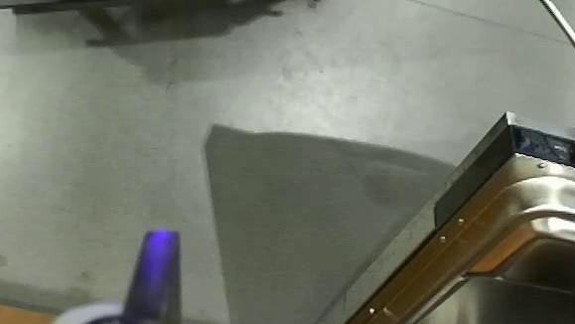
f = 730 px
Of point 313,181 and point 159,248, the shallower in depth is point 159,248.
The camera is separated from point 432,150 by 1.4 m.
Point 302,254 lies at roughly 1.3 m from the camera.
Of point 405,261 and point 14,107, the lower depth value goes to point 405,261.
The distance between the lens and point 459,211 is 0.7 m.
